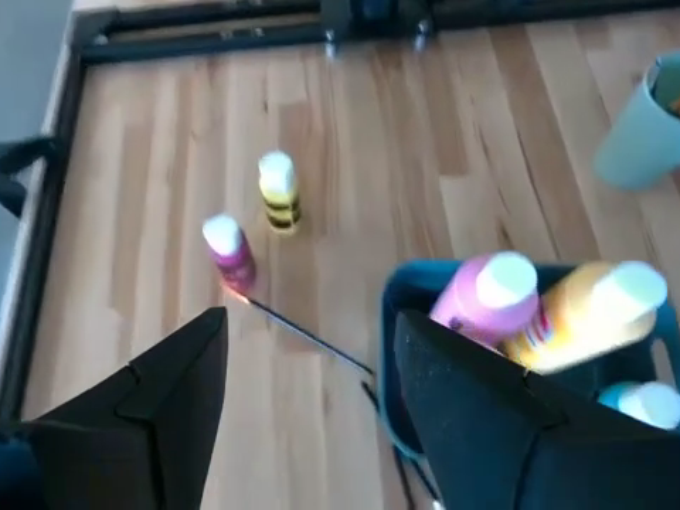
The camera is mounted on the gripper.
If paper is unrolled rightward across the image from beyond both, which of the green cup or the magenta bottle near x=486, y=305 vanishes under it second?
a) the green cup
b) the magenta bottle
a)
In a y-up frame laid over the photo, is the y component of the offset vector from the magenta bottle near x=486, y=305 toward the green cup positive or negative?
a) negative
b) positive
b)
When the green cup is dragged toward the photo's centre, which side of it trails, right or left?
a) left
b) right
b)
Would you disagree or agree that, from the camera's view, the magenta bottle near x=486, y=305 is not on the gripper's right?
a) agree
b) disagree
b)
